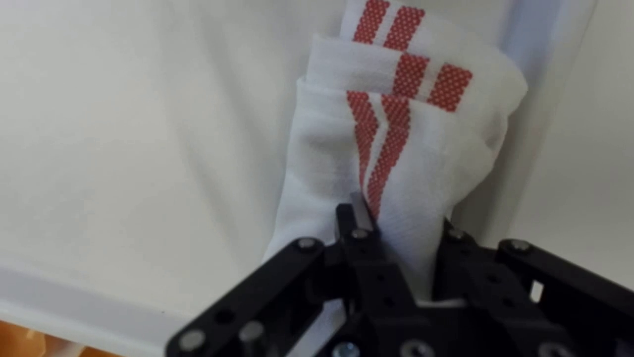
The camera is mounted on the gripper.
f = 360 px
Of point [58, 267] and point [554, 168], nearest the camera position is point [554, 168].
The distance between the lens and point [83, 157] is 20.2 centimetres.
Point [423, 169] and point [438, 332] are 6.7 centimetres apart.
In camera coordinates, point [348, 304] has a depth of 12.3 centimetres.
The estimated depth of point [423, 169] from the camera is 13.1 centimetres.
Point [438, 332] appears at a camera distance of 7.6 centimetres.
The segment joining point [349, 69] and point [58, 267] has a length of 20.8 centimetres.
